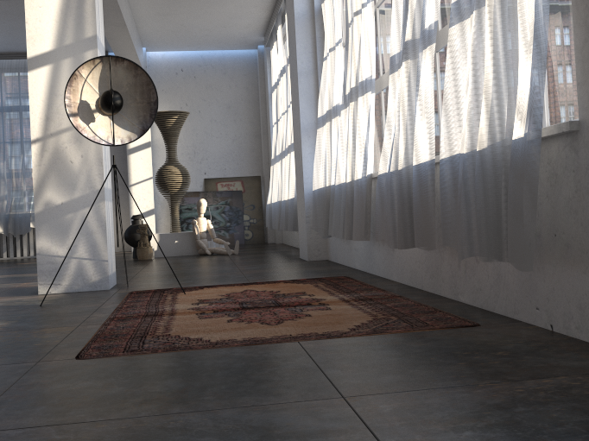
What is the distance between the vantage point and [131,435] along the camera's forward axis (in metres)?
2.07

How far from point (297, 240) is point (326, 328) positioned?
8.93m

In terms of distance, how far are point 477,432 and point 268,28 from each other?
1248 cm

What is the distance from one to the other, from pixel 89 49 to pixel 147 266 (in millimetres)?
3816

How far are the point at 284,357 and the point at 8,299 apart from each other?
4.03m

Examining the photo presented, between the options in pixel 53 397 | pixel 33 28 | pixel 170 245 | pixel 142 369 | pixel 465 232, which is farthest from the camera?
pixel 170 245

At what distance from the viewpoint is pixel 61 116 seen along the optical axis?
662 cm

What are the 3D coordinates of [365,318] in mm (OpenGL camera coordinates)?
(365, -502, -3914)

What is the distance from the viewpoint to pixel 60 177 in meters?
6.62

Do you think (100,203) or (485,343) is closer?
(485,343)

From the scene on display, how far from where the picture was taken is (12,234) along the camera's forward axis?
47.1 ft

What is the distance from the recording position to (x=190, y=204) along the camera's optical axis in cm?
1543

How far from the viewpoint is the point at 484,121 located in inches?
130

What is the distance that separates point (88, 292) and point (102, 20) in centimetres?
255

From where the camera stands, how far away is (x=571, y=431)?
184 cm

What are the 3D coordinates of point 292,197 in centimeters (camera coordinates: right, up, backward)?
(-3, 33, -1072)

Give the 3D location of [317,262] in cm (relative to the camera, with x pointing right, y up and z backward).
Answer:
(26, -47, -859)

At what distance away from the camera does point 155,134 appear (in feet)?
50.8

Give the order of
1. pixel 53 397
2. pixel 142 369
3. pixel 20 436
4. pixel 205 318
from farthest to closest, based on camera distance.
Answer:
pixel 205 318, pixel 142 369, pixel 53 397, pixel 20 436

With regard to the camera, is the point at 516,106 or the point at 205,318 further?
the point at 205,318

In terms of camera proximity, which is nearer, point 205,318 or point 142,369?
point 142,369

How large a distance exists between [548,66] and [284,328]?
175cm

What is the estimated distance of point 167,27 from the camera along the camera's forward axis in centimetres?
1344
